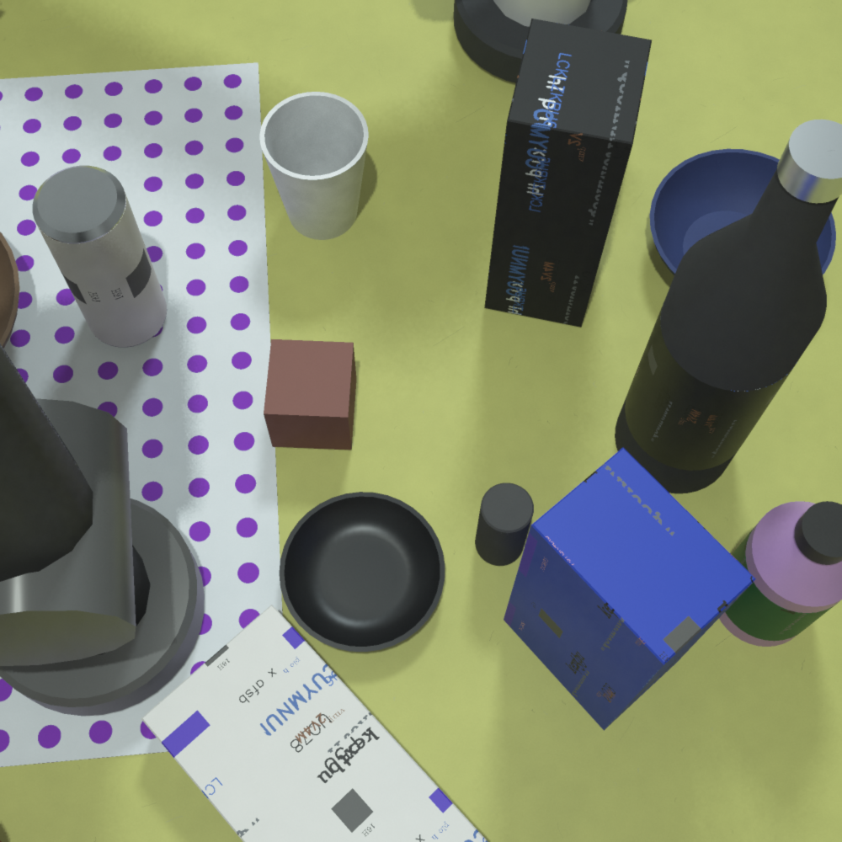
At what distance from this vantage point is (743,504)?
73.7 cm

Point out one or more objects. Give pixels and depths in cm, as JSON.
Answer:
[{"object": "bottle", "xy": [735, 322], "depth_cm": 55.9}, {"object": "cube", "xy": [311, 394], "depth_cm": 70.8}]

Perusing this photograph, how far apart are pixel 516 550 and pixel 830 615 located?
196 mm

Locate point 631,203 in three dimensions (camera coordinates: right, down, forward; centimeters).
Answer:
(15.0, -15.4, 82.9)

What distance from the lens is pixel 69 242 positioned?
65.7 centimetres

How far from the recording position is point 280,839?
2.025 ft

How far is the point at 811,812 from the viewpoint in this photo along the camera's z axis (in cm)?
66.1

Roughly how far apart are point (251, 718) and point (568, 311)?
1.082 ft

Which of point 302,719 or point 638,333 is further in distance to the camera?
point 638,333

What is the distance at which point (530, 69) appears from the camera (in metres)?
0.626

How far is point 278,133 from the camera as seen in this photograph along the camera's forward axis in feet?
2.522

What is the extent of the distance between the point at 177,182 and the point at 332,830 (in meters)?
0.459

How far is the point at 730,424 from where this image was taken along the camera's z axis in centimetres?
64.2

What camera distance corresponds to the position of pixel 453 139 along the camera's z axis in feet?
2.790

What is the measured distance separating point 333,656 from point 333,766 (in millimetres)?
78

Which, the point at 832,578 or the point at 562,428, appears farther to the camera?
the point at 562,428

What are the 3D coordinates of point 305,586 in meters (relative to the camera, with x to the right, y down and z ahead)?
(-0.070, 0.100, 0.705)

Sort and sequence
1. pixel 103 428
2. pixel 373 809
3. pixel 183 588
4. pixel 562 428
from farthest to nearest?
pixel 562 428 > pixel 183 588 > pixel 373 809 > pixel 103 428
